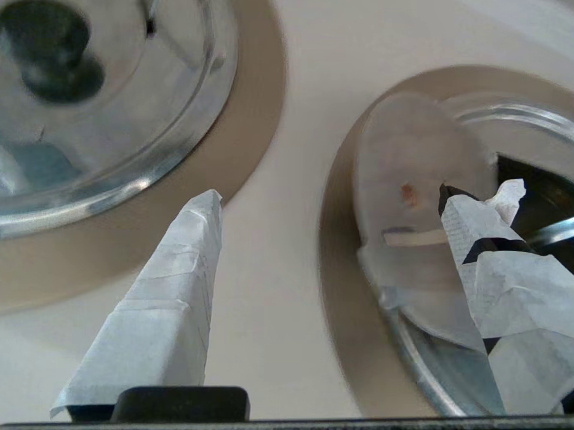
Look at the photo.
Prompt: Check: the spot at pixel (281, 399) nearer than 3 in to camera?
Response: No

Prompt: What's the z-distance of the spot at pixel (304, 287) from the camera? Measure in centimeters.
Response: 20.6 cm.

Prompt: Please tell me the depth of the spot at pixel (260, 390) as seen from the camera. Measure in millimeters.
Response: Approximately 178 mm.

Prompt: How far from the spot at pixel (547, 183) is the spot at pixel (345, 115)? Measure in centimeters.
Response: Roughly 14.9 cm.

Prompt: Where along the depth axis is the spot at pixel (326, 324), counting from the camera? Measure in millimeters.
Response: 200 mm.

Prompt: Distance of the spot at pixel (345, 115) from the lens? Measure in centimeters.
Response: Estimated at 25.3 cm.

